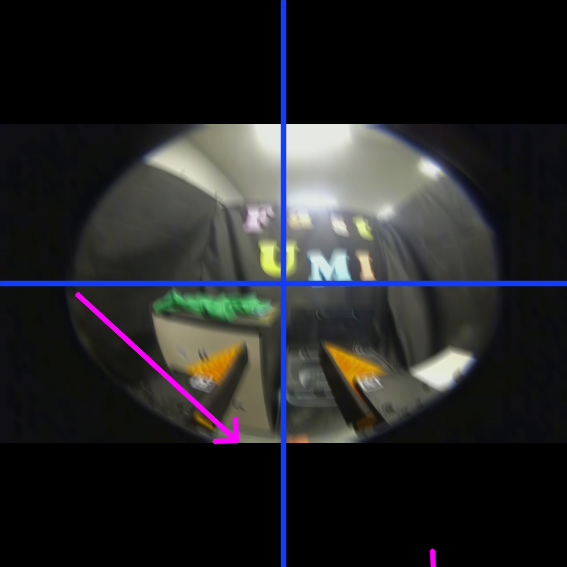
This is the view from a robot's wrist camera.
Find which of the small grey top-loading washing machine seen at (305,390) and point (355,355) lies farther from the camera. Point (355,355)
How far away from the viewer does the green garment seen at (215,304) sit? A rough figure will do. About 31 cm
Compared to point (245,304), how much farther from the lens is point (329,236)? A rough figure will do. About 81 cm
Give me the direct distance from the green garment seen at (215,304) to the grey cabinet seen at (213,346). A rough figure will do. About 11 cm
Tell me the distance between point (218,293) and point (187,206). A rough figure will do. About 92 cm
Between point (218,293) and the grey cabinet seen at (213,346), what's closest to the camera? The grey cabinet seen at (213,346)
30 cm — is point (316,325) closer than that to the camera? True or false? False
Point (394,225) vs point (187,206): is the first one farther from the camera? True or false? True
